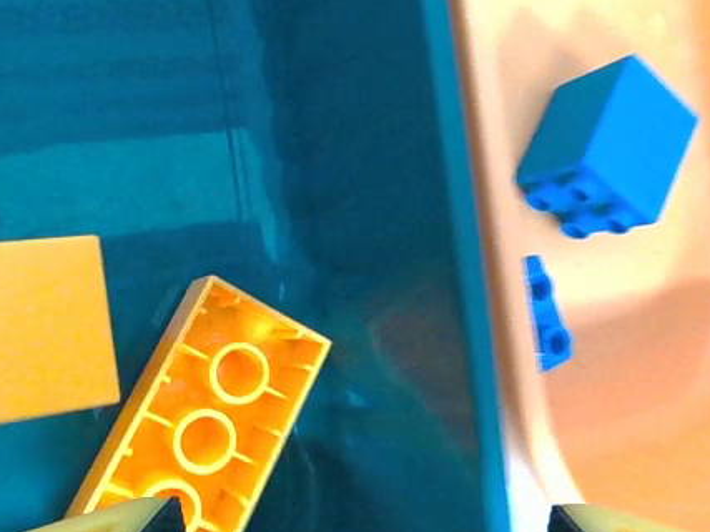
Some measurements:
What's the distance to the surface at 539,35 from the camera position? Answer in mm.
216 millimeters
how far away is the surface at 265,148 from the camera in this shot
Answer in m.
0.169 meters
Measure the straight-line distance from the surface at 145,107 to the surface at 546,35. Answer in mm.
133 millimeters
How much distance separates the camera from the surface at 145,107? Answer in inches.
6.3 inches
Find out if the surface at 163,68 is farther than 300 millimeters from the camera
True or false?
False
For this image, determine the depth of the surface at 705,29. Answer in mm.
244 millimeters
